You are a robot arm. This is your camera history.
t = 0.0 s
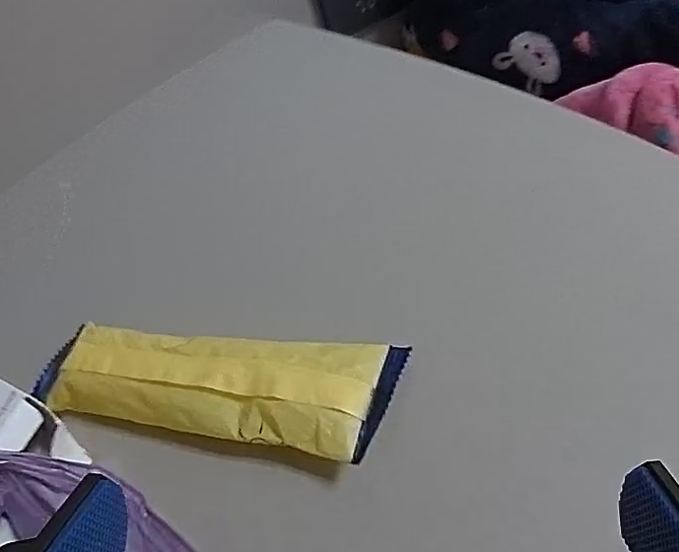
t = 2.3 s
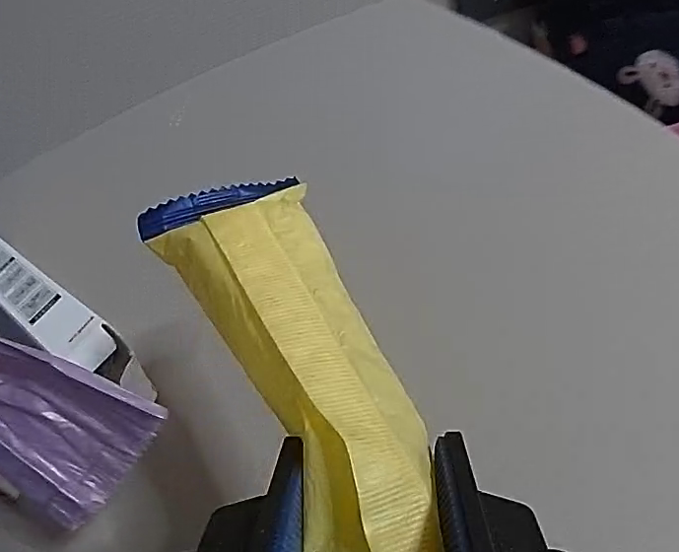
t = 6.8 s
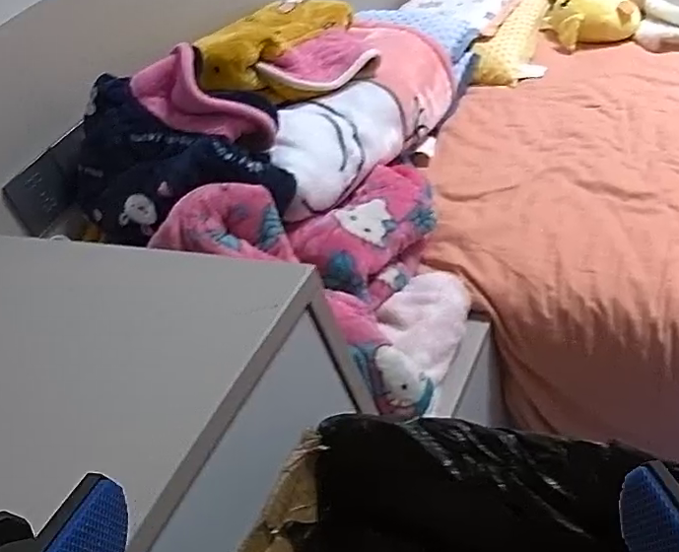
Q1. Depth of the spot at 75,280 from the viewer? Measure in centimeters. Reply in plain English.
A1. The depth is 50.9 cm.

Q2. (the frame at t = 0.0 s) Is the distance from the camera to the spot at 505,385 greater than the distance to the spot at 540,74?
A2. No.

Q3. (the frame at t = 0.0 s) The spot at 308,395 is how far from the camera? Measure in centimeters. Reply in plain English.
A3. 19.3 cm from the camera.

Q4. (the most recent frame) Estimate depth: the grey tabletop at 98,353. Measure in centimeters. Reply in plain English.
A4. Maybe 41.6 cm.

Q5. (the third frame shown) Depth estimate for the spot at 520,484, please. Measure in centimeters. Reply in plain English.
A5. I'd estimate 36.2 cm.

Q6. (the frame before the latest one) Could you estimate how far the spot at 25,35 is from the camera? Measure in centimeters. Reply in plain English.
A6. Close to 35.5 cm.

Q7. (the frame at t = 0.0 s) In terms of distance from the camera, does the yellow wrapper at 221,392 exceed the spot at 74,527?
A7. Yes.

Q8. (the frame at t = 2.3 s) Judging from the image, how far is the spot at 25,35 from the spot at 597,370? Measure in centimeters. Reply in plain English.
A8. I get 40.0 cm.

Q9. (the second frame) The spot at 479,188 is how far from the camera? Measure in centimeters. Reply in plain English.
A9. Roughly 27.3 cm from the viewpoint.

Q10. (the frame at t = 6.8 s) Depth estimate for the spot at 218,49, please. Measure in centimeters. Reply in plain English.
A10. 73.9 cm from the camera.

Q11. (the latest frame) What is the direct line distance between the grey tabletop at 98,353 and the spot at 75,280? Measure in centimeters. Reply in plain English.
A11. It's about 12.2 cm.

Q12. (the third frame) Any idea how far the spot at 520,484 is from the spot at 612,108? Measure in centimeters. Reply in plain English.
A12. roughly 83.5 cm

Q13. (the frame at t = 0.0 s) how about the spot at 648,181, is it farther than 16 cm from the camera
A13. Yes.

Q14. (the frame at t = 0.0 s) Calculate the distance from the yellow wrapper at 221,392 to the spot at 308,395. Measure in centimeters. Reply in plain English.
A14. Estimated: 3.1 cm.

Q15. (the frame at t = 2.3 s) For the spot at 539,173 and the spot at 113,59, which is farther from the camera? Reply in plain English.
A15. The more distant is the spot at 113,59.

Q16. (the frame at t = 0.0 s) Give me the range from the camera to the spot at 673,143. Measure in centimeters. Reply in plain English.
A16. Estimated at 30.8 cm.

